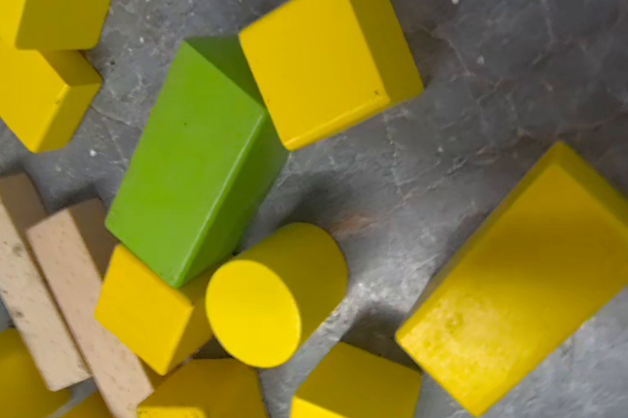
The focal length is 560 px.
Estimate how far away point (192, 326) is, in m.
0.167
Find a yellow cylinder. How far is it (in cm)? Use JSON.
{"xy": [278, 288], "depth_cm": 14.7}
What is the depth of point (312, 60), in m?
0.129
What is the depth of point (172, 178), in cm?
15.0
